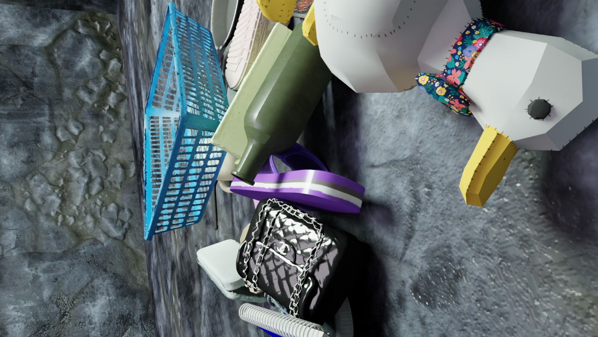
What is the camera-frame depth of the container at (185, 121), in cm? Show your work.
Opposite edges: (173, 2), (158, 234)
Real size parallel to the image plane ≈ 39.8 cm
Apparent size = √((173 − 158)² + (234 − 2)²) = 232 px
Focal length ≈ 430 px
Depth = focal length × real size / apparent size = 430 × 39.8 / 232 = 73.8 cm
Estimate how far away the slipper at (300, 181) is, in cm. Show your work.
Opposite edges: (234, 177), (363, 197)
Real size parallel to the image plane ≈ 17.8 cm
Apparent size = √((363 − 234)² + (197 − 177)²) = 131 px
Depth = focal length × real size / apparent size = 430 × 17.8 / 131 = 58.4 cm
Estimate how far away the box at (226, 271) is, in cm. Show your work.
Opposite edges: (225, 240), (256, 302)
Real size parallel to the image plane ≈ 14.2 cm
Apparent size = √((256 − 225)² + (302 − 240)²) = 69 px
Depth = focal length × real size / apparent size = 430 × 14.2 / 69 = 88.5 cm
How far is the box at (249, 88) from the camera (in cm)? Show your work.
Opposite edges: (287, 27), (225, 151)
Real size parallel to the image plane ≈ 19.0 cm
Apparent size = √((287 − 225)² + (151 − 27)²) = 139 px
Depth = focal length × real size / apparent size = 430 × 19.0 / 139 = 58.8 cm
